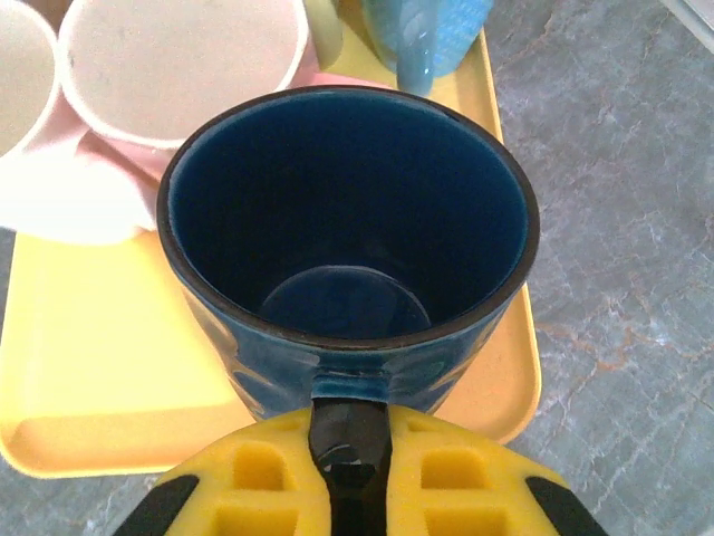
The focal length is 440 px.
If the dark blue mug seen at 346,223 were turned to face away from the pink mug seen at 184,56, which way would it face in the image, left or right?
right
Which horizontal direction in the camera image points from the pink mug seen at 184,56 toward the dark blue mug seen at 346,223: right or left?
right
